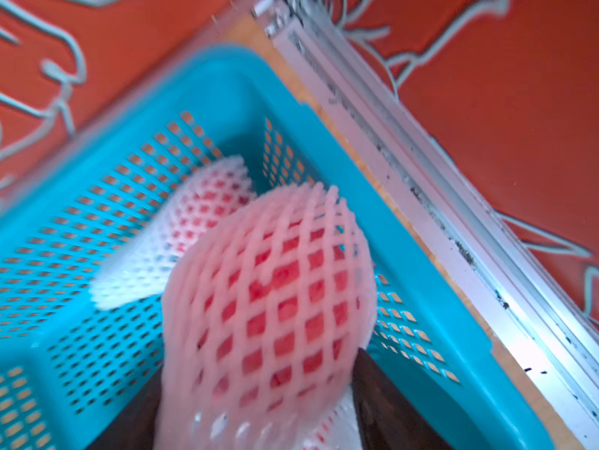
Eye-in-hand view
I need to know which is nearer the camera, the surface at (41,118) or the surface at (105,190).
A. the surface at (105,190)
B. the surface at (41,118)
A.
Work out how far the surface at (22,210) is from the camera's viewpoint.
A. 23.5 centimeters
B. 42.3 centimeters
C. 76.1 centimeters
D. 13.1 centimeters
D.
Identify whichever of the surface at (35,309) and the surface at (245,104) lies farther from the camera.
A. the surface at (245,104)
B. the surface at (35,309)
B.
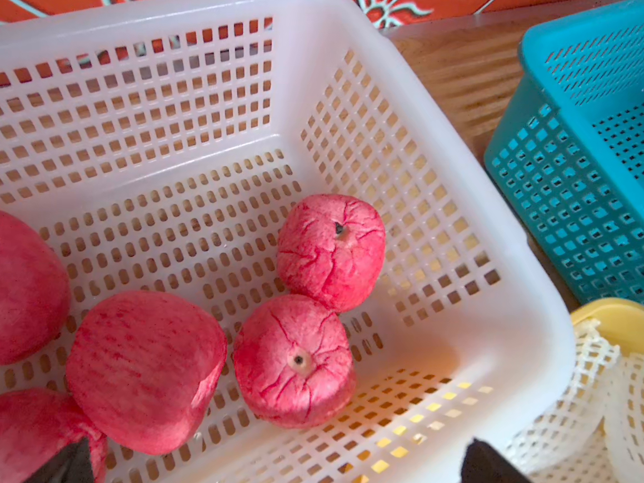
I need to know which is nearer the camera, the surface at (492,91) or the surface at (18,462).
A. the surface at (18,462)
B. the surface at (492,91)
A.
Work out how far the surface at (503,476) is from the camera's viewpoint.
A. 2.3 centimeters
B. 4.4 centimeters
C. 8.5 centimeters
C.
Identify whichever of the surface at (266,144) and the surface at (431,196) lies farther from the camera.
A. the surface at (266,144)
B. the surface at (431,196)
A.
